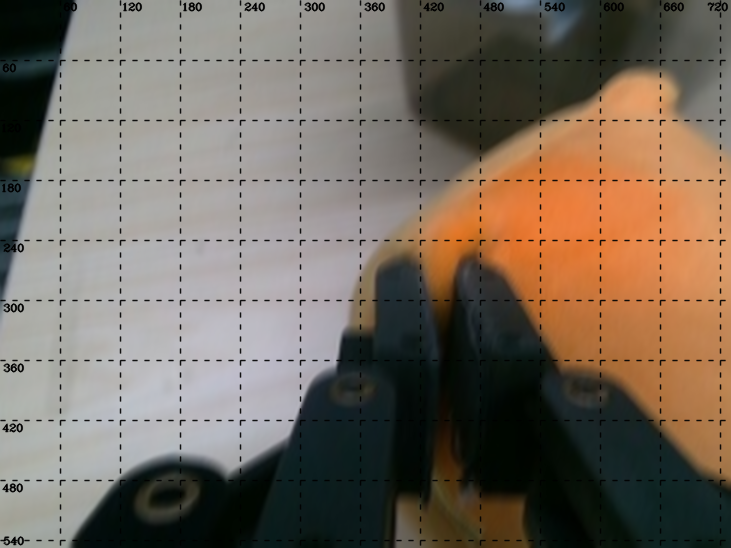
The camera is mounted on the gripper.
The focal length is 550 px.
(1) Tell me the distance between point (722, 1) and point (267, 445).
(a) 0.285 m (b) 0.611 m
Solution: a
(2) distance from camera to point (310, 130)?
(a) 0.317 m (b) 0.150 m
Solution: a
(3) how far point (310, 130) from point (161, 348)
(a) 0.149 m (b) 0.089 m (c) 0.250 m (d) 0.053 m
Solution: a
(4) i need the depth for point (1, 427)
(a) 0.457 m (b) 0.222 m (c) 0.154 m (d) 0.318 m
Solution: b
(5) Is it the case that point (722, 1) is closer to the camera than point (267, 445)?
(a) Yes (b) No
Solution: b
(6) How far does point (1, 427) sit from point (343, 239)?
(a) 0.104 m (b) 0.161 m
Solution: b
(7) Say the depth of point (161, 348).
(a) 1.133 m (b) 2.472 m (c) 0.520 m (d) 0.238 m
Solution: d
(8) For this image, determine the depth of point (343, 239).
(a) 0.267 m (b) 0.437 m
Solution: a
